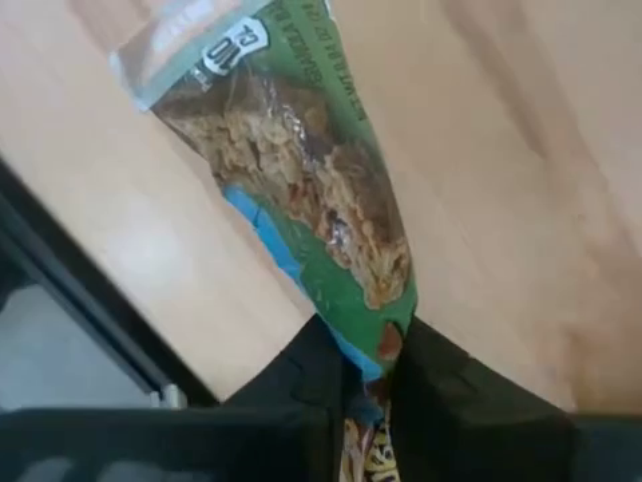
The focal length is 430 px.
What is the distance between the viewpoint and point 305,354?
70mm

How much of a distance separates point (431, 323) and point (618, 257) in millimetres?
71

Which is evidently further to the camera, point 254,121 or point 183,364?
point 183,364

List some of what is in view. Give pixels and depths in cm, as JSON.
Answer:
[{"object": "green-wrapped granola bar", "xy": [293, 174], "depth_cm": 7.2}]

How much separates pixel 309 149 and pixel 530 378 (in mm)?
160

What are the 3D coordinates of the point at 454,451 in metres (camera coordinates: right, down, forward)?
(0.017, 0.027, 0.054)

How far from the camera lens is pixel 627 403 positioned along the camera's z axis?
0.576 ft

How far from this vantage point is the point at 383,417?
0.08 metres

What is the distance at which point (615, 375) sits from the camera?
0.17 m

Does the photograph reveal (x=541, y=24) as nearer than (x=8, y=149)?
Yes

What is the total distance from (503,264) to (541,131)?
0.05m

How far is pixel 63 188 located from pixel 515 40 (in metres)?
0.19

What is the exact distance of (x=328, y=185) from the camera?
72 mm

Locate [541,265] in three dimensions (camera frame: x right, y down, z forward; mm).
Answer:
(81, 9, 158)

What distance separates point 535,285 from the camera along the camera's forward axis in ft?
0.53

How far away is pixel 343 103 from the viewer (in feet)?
0.24

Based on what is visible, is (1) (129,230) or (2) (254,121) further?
(1) (129,230)

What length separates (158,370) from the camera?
21.2cm
